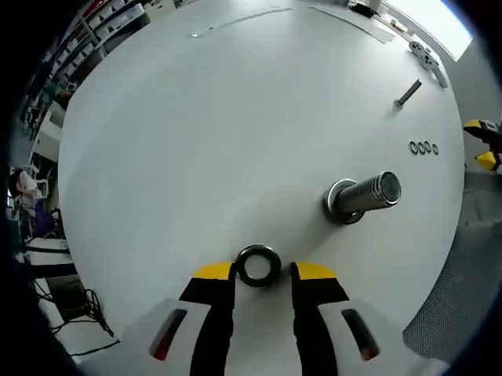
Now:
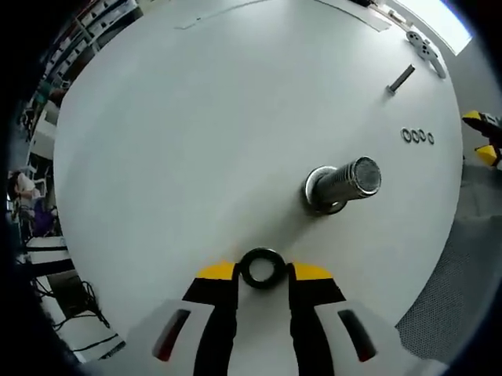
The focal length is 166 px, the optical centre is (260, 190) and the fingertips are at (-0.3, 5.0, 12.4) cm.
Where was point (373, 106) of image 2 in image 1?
[381, 119]
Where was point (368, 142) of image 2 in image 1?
[377, 154]
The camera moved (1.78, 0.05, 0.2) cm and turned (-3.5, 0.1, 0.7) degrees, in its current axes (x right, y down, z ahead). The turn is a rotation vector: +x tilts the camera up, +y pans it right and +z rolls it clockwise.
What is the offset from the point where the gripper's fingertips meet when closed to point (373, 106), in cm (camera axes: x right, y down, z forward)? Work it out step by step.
In image 1: (381, 119)
Lens distortion: too large to triangulate
Estimated depth ~ 14.3 cm
Right of the camera ~ 13.3 cm
Down from the camera ~ -9.9 cm
Offset = (right, down, depth) - fingertips = (13.3, -9.9, 14.3) - (-0.3, 5.0, 12.4) = (13.6, -14.9, 1.9) cm
If I closed now, would that point be between the fingertips? no
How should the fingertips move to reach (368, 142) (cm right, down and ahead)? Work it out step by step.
In image 1: (377, 154)
Lens distortion: too large to triangulate
Estimated depth ~ 13.7 cm
Right of the camera ~ 10.8 cm
Down from the camera ~ -4.9 cm
Offset = (right, down, depth) - fingertips = (10.8, -4.9, 13.7) - (-0.3, 5.0, 12.4) = (11.1, -9.9, 1.3) cm
If I closed now, would that point be between the fingertips? no
